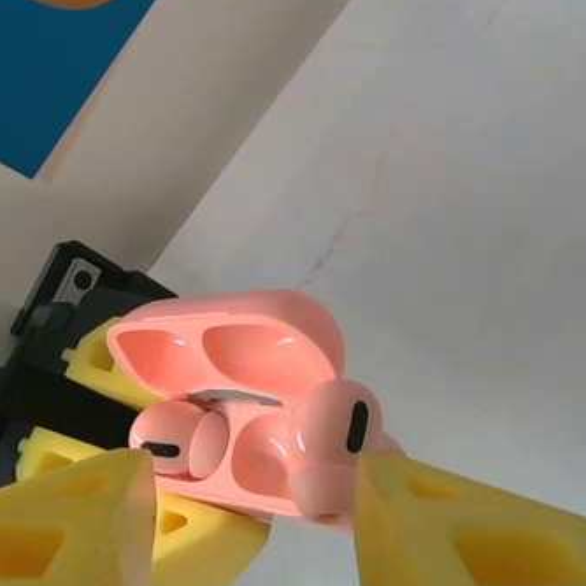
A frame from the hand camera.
Estimate the camera's range to the earbud near [185, 435].
5.4 inches.
Could you tell me the width of the earbud near [185, 435]?
0.6 inches.
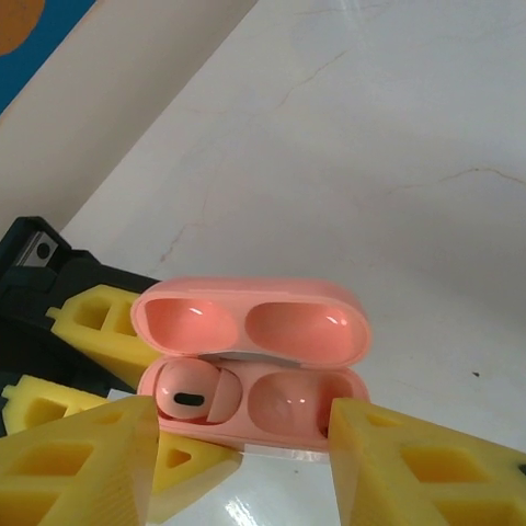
Estimate the camera's range to the earbud near [194, 389].
4.2 inches.
Could you tell me the width of the case near [260, 351]?
2.0 inches.
